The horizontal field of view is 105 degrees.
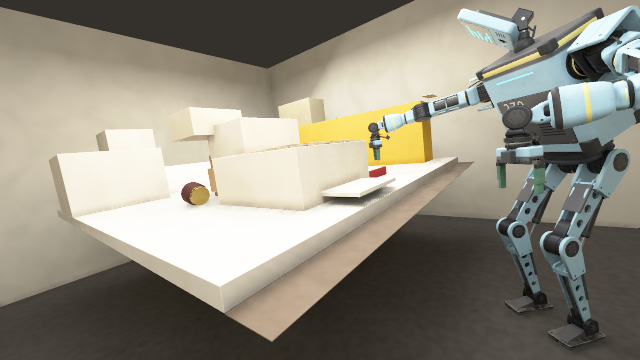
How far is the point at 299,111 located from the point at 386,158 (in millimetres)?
1472

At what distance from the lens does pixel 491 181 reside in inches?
101.44

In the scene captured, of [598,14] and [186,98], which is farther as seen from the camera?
[186,98]

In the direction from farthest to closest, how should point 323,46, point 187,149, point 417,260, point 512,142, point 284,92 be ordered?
point 284,92 > point 323,46 > point 187,149 > point 417,260 > point 512,142

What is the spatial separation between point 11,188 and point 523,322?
12.321ft

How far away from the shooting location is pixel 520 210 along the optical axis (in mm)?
1206

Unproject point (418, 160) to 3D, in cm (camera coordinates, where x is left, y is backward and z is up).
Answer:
(-78.7, -197.3, 15.6)

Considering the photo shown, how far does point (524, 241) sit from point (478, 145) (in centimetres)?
167.6

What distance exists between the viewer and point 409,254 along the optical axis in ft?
6.757

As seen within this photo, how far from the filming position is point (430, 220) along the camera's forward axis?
2.827m

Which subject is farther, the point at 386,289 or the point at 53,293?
the point at 53,293

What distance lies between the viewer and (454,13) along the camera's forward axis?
99.44 inches

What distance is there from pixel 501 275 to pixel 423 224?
1125 mm

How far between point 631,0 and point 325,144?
2.759m

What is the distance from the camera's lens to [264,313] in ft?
1.310

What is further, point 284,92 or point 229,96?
point 284,92

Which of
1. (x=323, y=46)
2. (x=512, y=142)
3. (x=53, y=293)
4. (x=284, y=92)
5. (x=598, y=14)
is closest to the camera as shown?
(x=512, y=142)

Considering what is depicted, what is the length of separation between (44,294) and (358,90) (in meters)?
3.840

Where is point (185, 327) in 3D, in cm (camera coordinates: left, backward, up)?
(80.7, -148.0, -88.5)

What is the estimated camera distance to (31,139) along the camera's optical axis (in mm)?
2176

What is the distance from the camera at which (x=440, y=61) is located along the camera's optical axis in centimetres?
267.4

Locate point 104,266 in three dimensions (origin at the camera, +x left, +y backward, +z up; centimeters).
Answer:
(221.8, -254.1, -89.0)

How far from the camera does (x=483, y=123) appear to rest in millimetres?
2534
